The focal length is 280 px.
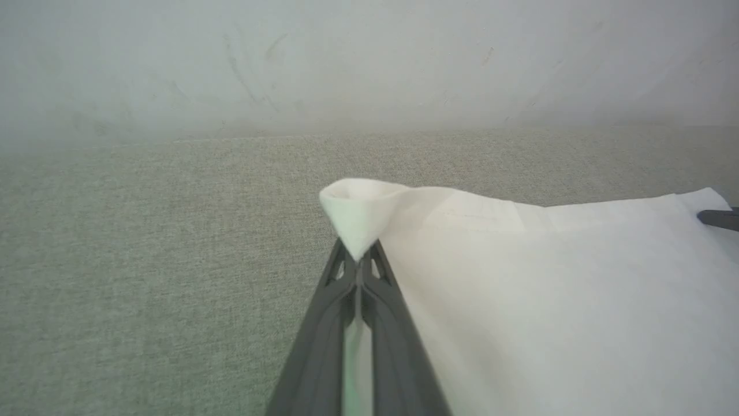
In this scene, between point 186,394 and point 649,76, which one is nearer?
point 186,394

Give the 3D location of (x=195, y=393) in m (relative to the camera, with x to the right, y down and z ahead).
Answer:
(-0.072, 0.082, 0.119)

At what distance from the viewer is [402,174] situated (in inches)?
8.67

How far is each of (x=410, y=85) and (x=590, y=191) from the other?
20.2 centimetres

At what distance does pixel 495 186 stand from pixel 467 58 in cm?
15.9

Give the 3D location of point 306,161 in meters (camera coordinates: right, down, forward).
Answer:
(-0.044, -0.030, 0.213)

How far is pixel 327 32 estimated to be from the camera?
9.92 inches

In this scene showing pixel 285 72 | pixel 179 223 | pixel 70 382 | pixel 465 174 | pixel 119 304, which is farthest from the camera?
pixel 285 72

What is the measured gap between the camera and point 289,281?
15.2 cm

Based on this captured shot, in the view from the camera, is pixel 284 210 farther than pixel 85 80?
No

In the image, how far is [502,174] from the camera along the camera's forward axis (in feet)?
0.774

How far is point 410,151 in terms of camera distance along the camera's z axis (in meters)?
0.240

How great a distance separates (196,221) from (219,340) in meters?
0.072

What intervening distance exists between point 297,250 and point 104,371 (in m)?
0.099

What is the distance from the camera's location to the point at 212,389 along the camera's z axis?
120 mm

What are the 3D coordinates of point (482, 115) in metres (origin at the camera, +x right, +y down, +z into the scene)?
(0.156, -0.115, 0.378)

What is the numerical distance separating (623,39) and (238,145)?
1.390ft

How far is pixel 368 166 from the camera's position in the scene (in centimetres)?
22.0

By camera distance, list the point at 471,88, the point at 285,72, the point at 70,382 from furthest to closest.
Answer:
the point at 471,88, the point at 285,72, the point at 70,382

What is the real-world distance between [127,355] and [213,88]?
0.247 m

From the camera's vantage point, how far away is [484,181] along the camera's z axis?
0.741 ft

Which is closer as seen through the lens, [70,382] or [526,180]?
[70,382]

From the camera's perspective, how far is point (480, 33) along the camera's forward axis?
10.84 inches
